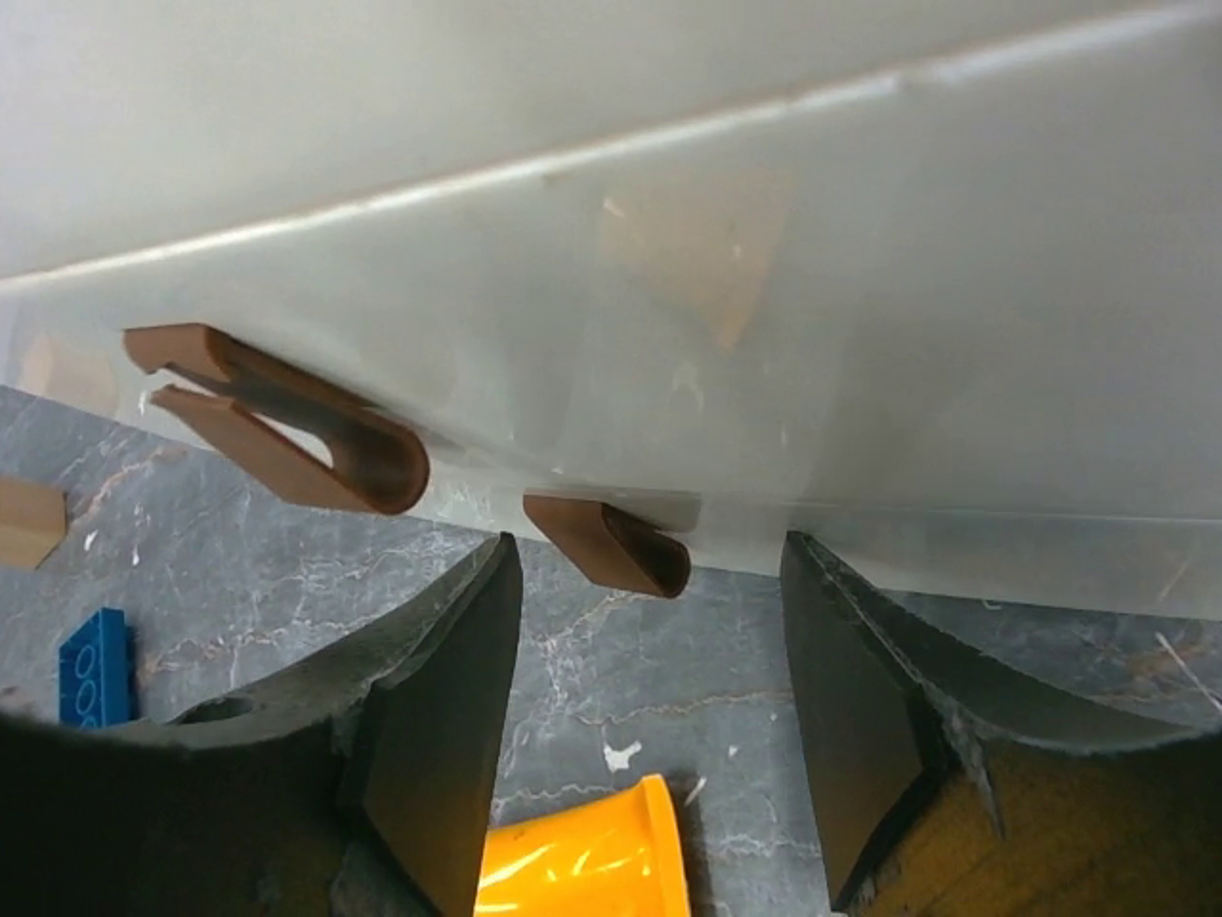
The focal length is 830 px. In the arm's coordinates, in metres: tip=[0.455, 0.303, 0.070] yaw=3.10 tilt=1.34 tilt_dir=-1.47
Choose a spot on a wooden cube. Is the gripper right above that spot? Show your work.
Wooden cube: at (12, 526)
Spot straight below the gripper: (659, 559)
Error right in the image ≈ -0.366 m
Error up in the image ≈ 0.079 m
Image right, in the arm's axes = (cos(yaw), sin(yaw)) = (cos(3.10), sin(3.10)) = (-0.999, 0.042)
Image up, in the arm's axes = (-sin(yaw), cos(yaw)) = (-0.042, -0.999)
Move = error right × image right + error up × image up = -0.366 × (-0.999, 0.042) + 0.079 × (-0.042, -0.999) = (0.362, -0.094) m
Target = tip + move = (0.455, 0.303) + (0.362, -0.094) = (0.817, 0.209) m
Length of the move = √(0.362² + (-0.094)²) = 0.374 m
Lined up (within 0.02 m)? 0.374 ≥ 0.02, so no
